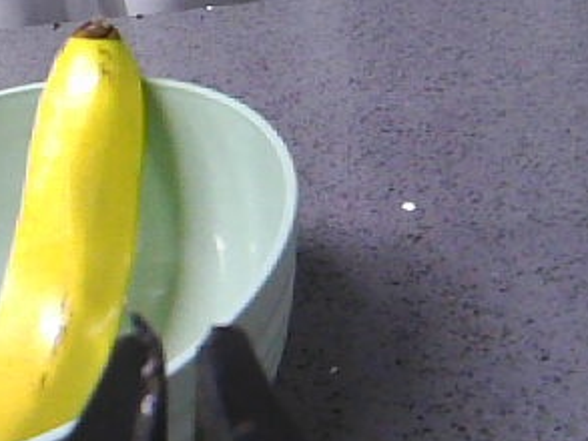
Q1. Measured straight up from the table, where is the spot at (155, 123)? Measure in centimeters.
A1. It's 8 cm up.

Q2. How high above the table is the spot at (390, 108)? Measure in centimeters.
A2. It's 0 cm up.

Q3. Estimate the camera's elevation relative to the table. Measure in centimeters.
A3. It's 25 cm up.

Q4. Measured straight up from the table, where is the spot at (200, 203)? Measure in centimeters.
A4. Its height is 6 cm.

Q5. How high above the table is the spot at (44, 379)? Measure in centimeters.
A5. It's 4 cm up.

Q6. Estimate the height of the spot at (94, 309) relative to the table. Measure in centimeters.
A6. Its height is 5 cm.

